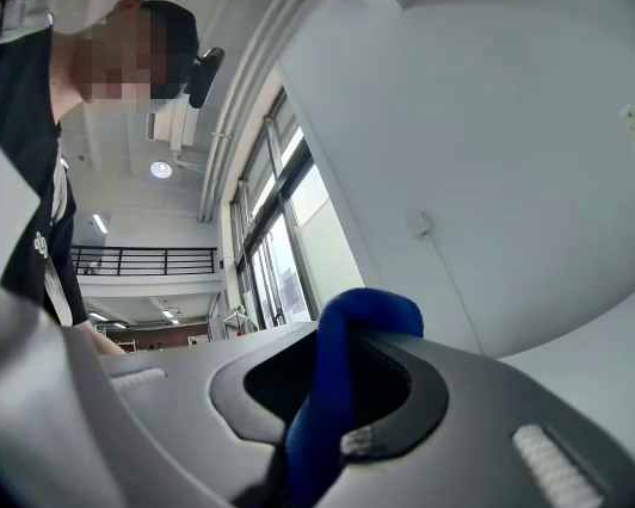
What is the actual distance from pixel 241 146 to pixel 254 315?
10.244ft

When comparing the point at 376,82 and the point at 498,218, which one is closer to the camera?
the point at 498,218

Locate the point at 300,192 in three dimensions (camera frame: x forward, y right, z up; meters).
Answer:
(1.838, -0.189, 0.645)

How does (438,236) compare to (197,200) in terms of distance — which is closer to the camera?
(438,236)

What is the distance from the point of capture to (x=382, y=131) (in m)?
0.692

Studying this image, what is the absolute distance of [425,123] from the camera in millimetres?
532

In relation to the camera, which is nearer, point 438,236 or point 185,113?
point 438,236

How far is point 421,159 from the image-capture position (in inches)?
22.62

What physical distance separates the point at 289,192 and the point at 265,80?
6.412ft

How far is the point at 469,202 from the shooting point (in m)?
0.465

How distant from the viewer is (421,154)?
0.570m

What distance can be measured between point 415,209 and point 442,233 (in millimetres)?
138

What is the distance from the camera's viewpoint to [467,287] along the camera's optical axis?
1.627ft

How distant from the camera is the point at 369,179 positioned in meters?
0.784

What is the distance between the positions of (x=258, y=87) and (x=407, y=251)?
128.29 inches

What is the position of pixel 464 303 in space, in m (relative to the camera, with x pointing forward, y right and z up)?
(0.504, 0.499, -0.183)

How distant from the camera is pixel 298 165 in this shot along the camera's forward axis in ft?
5.543
